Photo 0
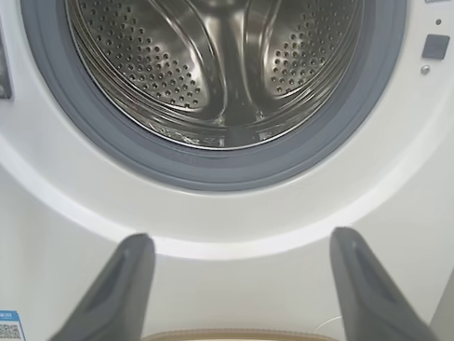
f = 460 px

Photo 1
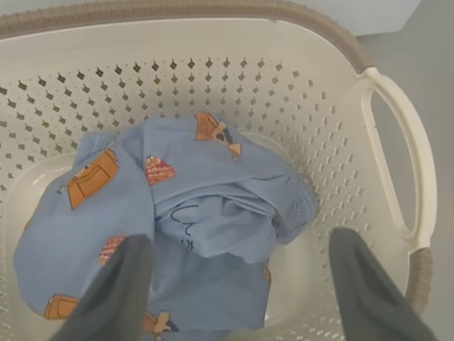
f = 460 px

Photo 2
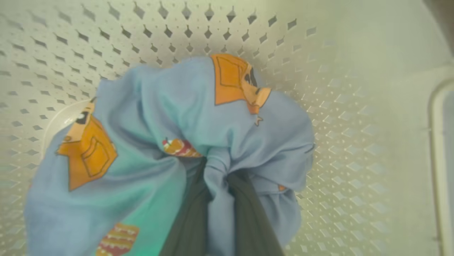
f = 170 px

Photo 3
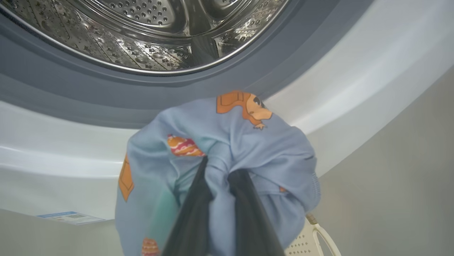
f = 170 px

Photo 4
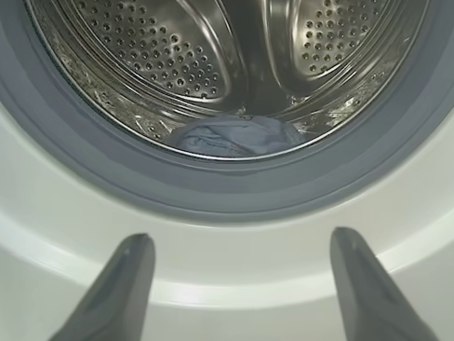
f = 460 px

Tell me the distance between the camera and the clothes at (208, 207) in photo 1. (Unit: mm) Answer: 253
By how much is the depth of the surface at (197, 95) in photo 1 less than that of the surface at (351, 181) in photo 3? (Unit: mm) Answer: 107
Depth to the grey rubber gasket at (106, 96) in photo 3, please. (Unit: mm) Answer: 157
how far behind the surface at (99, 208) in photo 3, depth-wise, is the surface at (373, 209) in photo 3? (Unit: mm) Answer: 151
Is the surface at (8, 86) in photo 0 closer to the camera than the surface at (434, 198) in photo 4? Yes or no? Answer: no
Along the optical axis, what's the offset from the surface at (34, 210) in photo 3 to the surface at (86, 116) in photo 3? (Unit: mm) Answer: -74
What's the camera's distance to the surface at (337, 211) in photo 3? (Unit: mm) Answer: 396
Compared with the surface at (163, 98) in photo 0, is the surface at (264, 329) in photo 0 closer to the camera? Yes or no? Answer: no
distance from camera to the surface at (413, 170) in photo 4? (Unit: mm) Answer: 314
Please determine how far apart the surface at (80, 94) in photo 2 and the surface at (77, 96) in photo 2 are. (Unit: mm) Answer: 3
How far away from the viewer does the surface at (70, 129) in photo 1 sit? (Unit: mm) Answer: 332
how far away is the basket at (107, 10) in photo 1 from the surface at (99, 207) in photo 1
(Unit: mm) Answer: 114
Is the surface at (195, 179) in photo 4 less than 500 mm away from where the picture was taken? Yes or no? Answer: yes
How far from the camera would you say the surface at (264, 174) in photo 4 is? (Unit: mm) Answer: 338
